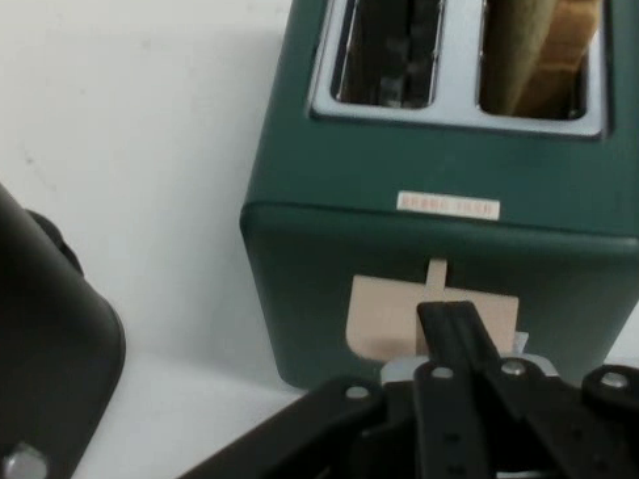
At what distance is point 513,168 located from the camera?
0.809 ft

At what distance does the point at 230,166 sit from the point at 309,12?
17.8 cm

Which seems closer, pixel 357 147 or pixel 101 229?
pixel 357 147

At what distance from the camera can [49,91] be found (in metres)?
0.499

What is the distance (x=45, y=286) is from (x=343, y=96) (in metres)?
0.140

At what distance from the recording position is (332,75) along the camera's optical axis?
273 mm

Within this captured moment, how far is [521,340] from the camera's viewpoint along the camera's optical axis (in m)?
0.282

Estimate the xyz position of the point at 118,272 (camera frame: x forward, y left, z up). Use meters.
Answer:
(0.427, 0.108, -0.018)

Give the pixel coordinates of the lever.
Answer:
[377, 315]

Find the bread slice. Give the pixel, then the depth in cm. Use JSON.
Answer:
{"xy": [556, 7], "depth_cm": 26.0}

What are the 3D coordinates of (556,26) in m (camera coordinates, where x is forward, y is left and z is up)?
(0.265, -0.078, 0.070)

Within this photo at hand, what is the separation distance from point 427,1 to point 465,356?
26.8cm

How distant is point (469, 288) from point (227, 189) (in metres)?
0.222

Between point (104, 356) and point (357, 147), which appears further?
point (104, 356)

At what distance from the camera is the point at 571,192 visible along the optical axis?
24.1 centimetres

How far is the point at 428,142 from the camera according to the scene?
9.99 inches

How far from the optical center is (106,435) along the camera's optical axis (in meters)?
0.378

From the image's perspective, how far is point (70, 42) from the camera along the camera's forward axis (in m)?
0.520

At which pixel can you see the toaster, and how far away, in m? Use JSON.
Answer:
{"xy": [452, 240], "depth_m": 0.240}
